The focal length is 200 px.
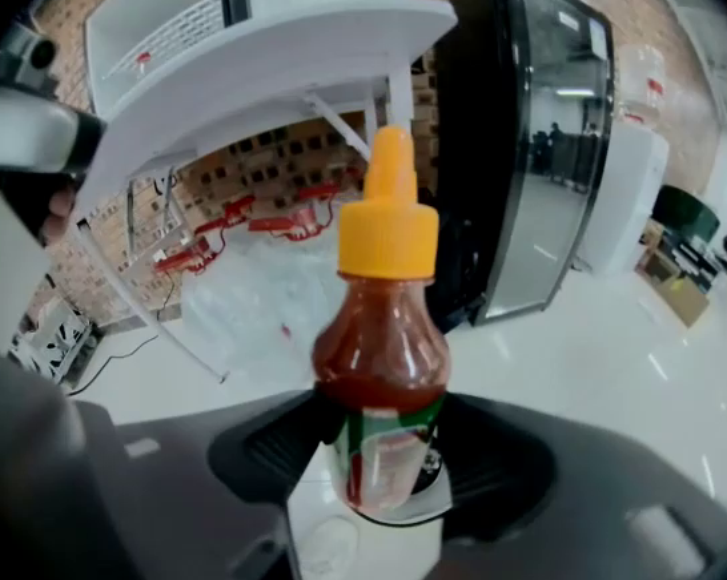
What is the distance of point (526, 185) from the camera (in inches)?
13.51

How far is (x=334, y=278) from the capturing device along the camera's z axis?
0.358m

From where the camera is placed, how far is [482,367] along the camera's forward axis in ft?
1.827

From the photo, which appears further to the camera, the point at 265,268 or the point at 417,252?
the point at 265,268

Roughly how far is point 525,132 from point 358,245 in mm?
492

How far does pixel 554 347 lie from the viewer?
0.532 m

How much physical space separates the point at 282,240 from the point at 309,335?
0.199m

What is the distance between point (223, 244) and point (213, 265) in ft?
0.224

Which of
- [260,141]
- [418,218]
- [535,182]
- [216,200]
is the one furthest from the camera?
[216,200]

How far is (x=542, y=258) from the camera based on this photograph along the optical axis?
0.477 m

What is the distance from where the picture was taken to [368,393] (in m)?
0.064

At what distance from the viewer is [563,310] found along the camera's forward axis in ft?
2.027

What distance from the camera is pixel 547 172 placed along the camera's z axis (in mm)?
318

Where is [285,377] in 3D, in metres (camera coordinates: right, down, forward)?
(-0.237, 0.259, 0.557)

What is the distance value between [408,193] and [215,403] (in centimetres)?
92.6

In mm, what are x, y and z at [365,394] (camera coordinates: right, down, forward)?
(0, 36, 64)

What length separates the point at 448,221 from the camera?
45.9cm

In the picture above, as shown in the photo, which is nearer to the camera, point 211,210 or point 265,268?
point 265,268

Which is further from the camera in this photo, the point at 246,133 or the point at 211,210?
the point at 211,210

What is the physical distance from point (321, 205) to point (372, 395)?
408mm

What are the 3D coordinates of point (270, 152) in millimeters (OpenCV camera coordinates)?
(-336, -493, 615)

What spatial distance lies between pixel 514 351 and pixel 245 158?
1180 millimetres

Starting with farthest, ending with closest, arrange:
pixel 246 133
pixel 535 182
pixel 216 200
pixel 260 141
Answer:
pixel 216 200, pixel 260 141, pixel 246 133, pixel 535 182
